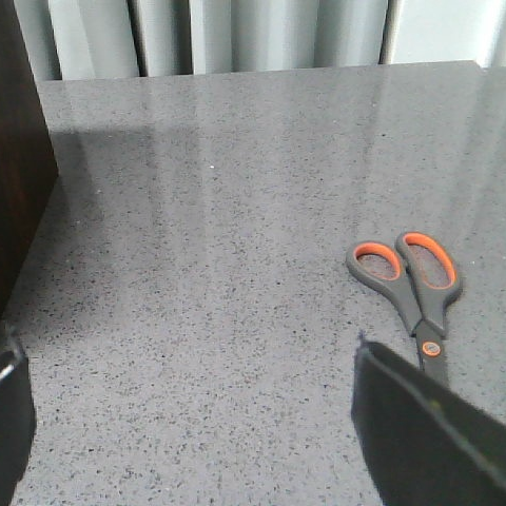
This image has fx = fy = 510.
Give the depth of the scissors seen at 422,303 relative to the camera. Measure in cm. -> ~36.2 cm
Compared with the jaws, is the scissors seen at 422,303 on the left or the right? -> Right
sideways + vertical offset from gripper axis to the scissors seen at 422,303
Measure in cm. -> Right: 16.2 cm / down: 9.6 cm
